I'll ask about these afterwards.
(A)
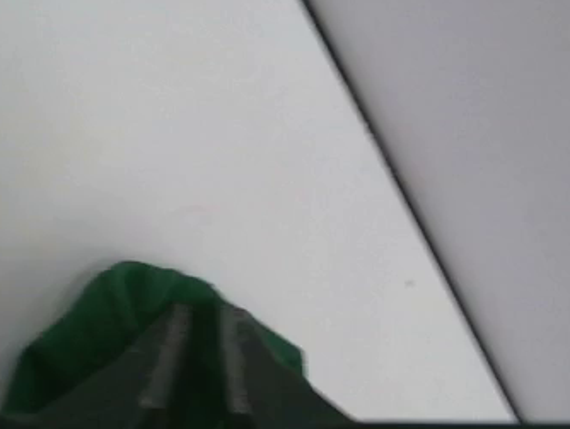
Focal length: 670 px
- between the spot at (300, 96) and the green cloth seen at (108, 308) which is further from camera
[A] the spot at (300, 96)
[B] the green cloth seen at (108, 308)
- A
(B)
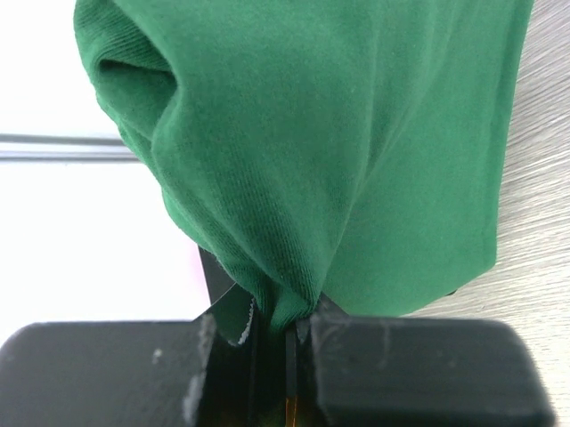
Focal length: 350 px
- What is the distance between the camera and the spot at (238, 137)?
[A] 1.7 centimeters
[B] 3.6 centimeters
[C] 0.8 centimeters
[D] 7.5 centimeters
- D
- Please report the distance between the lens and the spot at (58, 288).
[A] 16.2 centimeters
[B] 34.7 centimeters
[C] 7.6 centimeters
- B
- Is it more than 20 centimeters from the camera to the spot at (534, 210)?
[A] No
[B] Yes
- B
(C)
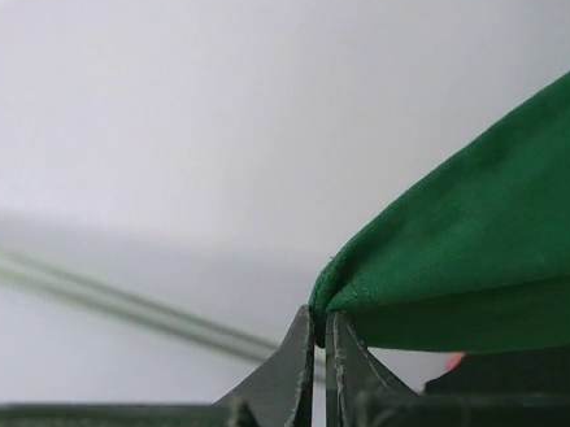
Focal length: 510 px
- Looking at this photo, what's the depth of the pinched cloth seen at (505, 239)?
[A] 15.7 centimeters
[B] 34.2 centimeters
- A
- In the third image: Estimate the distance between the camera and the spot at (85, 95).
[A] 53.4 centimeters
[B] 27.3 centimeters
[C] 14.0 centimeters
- A
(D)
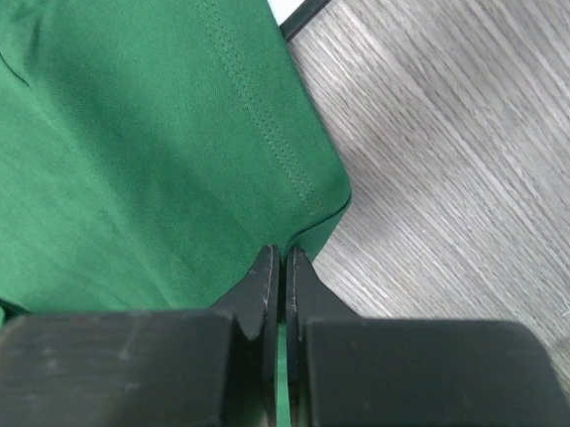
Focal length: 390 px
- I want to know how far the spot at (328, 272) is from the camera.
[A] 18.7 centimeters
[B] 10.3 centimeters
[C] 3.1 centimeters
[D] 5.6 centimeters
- A
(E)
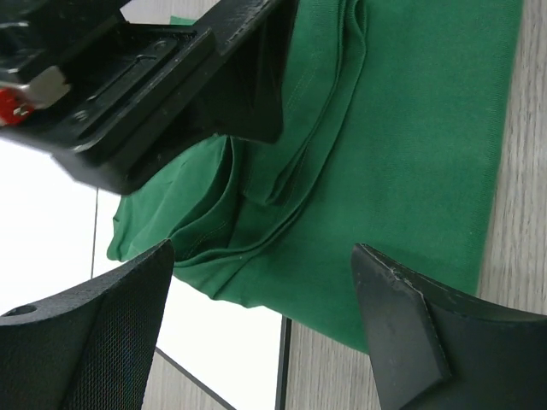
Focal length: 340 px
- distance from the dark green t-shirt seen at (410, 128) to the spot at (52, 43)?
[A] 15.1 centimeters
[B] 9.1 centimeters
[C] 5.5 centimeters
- A
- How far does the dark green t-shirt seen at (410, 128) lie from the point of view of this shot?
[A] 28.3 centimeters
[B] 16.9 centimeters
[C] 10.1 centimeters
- B
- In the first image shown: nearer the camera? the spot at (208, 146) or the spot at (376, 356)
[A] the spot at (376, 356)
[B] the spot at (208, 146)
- B
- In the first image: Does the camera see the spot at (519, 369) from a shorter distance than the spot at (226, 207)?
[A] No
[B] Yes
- A
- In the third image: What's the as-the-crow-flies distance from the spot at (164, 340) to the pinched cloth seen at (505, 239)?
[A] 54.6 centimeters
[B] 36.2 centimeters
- A
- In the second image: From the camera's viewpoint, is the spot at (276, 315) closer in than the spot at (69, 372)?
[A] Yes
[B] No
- B
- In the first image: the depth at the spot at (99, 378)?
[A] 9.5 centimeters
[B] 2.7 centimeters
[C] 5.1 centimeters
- A
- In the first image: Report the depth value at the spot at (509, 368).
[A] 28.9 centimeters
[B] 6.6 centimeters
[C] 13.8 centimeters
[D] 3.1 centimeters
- A
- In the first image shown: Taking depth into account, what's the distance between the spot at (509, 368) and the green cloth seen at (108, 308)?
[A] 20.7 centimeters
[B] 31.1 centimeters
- A
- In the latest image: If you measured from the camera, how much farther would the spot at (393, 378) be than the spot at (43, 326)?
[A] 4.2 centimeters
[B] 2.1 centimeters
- A
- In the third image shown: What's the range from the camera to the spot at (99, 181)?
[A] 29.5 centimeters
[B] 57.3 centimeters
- B
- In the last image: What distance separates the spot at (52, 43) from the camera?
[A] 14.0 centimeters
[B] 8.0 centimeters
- B
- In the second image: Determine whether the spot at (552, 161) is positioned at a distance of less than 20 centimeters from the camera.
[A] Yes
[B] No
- B
